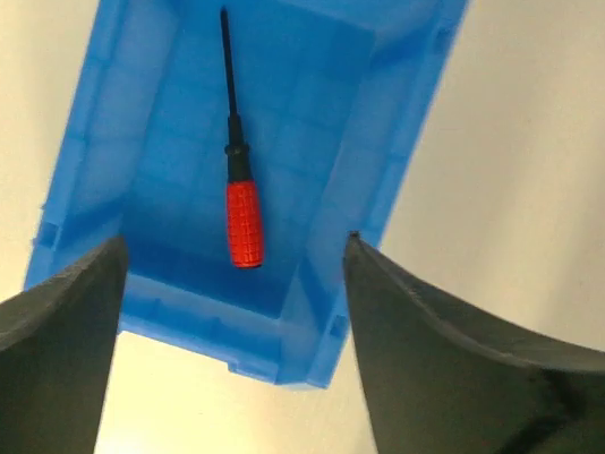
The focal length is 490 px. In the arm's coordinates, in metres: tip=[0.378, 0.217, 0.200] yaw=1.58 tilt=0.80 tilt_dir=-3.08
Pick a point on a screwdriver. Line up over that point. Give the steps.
Screwdriver: pixel (245, 223)
Spot straight below the gripper: (251, 194)
Error right in the picture ≈ -0.004 m
Error up in the picture ≈ -0.018 m
Picture right, in the arm's axes = (cos(yaw), sin(yaw)) = (cos(1.58), sin(1.58)) = (-0.009, 1.000)
Picture up, in the arm's axes = (-sin(yaw), cos(yaw)) = (-1.000, -0.009)
Move = error right × picture right + error up × picture up = -0.004 × (-0.009, 1.000) + (-0.018) × (-1.000, -0.009) = (0.018, -0.004) m
Target = tip + move = (0.378, 0.217) + (0.018, -0.004) = (0.396, 0.213) m
Length of the move = √(0.018² + (-0.004)²) = 0.018 m
Lined up to begin with (within 0.02 m)? 0.018 < 0.02, so yes
